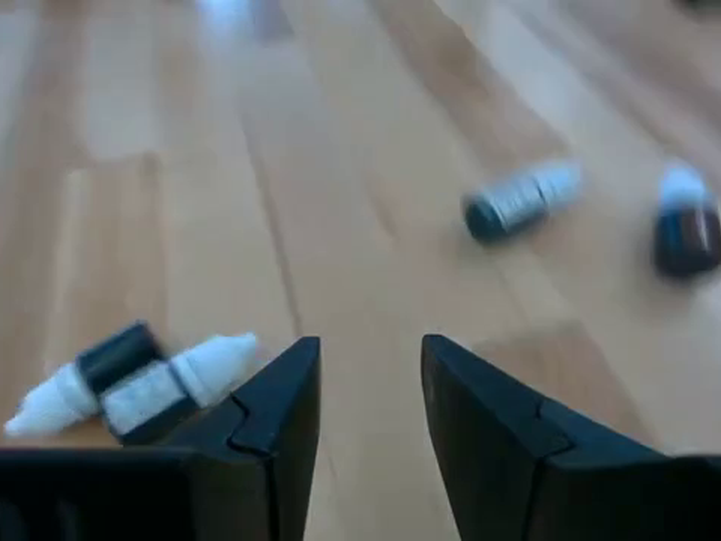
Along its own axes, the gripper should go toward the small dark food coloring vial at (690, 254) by 4.1 inches to the right and 0.4 inches up.
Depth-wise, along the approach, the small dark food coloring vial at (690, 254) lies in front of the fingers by 2.0 inches.
